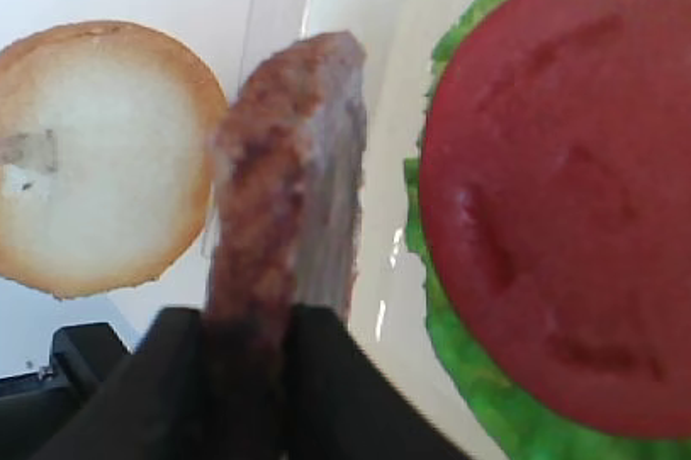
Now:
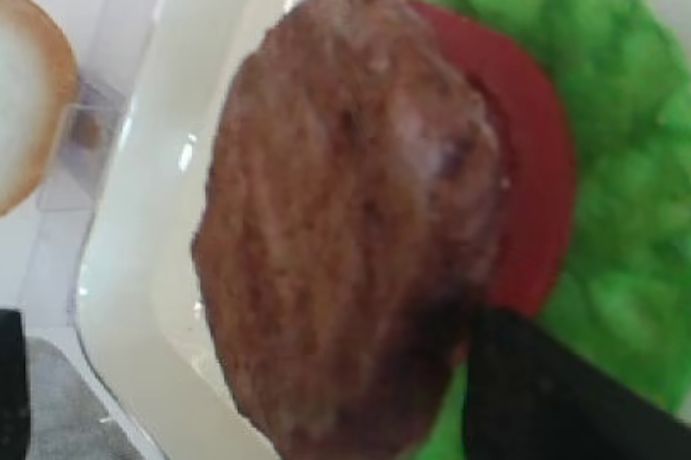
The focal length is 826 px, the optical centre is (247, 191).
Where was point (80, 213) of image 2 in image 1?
hidden
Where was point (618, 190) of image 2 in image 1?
out of view
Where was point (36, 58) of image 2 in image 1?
[183, 96]
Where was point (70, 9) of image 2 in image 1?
[212, 40]
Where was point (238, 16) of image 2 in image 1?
[393, 19]
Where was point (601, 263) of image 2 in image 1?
out of view
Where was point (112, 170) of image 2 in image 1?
hidden
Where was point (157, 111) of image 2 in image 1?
hidden
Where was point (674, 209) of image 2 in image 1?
out of view
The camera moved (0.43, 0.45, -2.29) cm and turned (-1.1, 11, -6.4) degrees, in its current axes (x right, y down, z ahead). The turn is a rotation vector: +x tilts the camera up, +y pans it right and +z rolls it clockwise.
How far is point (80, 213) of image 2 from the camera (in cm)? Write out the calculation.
Match in image 1: hidden, so can't triangulate
Depth by eye ≈ 27.7 cm
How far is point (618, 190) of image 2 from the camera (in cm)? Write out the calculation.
Match in image 1: out of view, so can't triangulate
Depth by eye ≈ 14.9 cm
